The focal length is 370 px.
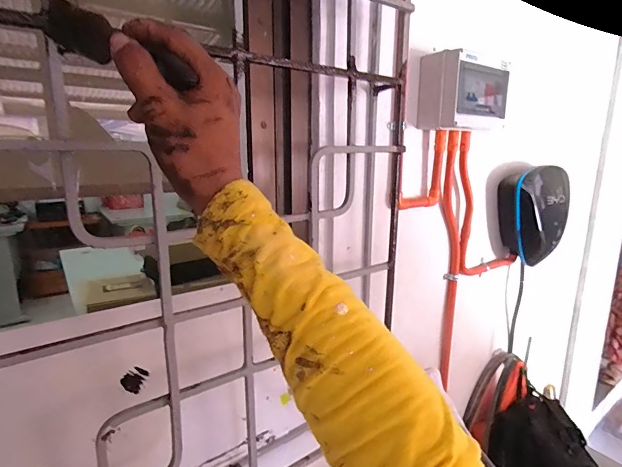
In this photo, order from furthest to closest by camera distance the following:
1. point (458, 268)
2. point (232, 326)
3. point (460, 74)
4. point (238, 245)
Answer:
point (458, 268) > point (460, 74) > point (232, 326) > point (238, 245)

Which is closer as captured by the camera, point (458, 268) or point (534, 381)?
point (458, 268)

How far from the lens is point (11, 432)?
47.2cm

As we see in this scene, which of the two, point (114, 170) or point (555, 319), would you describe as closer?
point (114, 170)

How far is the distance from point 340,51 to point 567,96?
4.811 feet

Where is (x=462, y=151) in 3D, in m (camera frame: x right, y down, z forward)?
(0.384, -0.207, 0.930)

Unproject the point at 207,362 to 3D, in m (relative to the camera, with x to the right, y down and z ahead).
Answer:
(-0.180, 0.224, 0.637)

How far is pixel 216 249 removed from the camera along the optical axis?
10.00 inches

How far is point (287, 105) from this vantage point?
2.290 ft

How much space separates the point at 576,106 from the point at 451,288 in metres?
1.232

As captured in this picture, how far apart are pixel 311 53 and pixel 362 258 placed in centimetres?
42.2

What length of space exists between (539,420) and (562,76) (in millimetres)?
1417

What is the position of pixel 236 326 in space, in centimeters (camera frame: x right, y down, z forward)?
(-13.5, 16.8, 66.3)

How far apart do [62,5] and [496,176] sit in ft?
3.578

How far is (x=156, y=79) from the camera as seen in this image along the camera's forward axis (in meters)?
0.244

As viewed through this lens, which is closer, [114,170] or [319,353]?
[319,353]

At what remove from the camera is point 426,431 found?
0.674ft

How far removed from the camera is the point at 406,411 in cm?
21.0

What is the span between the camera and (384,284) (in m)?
0.776

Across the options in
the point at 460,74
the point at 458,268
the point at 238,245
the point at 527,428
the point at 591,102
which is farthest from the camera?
the point at 591,102

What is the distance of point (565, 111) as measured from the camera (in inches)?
64.86

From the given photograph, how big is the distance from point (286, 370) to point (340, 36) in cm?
63.0

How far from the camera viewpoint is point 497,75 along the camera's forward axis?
83.9 centimetres
